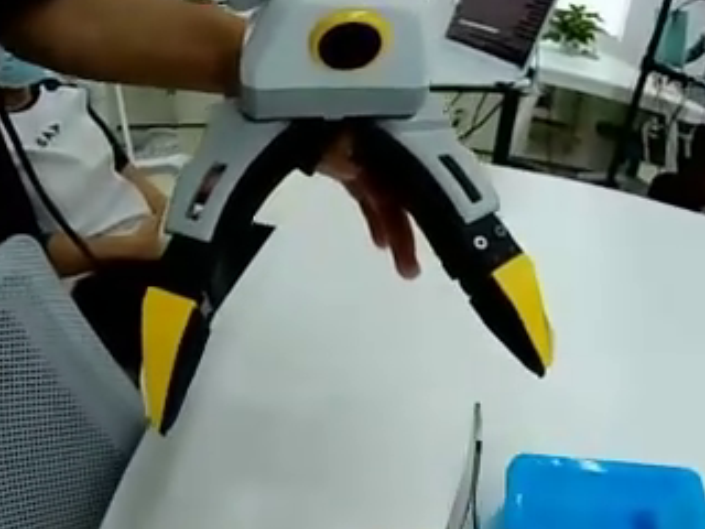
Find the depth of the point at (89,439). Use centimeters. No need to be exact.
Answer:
Its depth is about 27 cm.
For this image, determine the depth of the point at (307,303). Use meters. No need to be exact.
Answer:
That's 0.41 m.
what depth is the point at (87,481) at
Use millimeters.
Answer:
I'd say 260 mm.
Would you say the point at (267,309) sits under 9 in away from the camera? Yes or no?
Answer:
No
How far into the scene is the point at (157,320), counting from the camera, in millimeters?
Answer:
Its depth is about 160 mm.
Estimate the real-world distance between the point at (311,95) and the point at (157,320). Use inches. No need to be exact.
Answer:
That's roughly 4 in.
